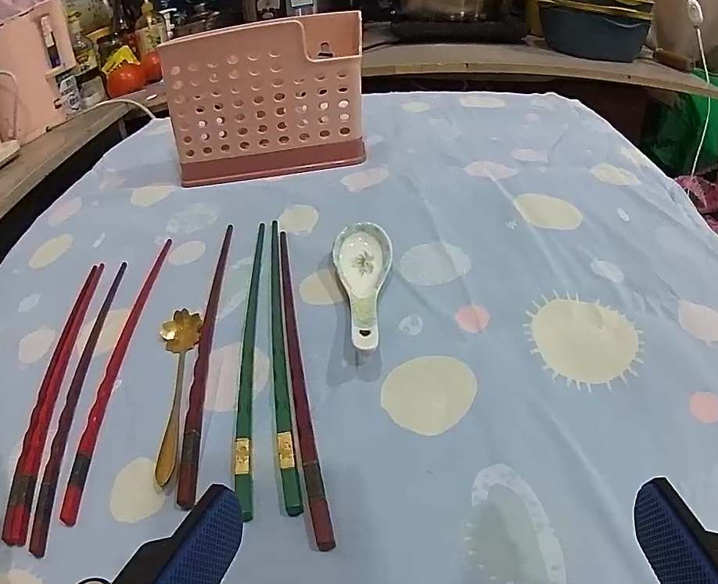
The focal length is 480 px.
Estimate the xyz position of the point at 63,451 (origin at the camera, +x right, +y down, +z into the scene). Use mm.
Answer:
(-169, 80, 224)

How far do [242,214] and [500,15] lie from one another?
2.640 ft

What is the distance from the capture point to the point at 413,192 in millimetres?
386

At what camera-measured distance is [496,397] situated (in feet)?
0.730

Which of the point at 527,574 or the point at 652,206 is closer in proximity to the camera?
the point at 527,574

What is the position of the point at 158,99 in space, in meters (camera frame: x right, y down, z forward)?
(-0.386, -0.366, 0.809)

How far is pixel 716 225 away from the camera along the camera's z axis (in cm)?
75.8

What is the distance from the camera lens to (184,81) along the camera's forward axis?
400 mm

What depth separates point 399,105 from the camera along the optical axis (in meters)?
0.596

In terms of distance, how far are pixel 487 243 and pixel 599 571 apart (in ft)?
0.740

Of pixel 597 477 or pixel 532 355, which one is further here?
pixel 532 355

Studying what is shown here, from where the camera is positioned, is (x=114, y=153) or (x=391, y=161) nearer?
(x=391, y=161)

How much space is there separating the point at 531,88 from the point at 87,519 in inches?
33.09

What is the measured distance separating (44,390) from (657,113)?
3.591 feet

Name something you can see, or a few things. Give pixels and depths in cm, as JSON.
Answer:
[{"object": "ceramic spoon", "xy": [364, 277], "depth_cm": 30.3}, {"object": "pink utensil holder", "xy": [266, 112], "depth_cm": 42.1}, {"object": "green chopsticks", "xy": [281, 366], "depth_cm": 25.3}]

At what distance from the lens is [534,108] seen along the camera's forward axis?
0.580 m

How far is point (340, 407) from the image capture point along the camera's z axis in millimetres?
230

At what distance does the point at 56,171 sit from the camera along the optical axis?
58.0 centimetres
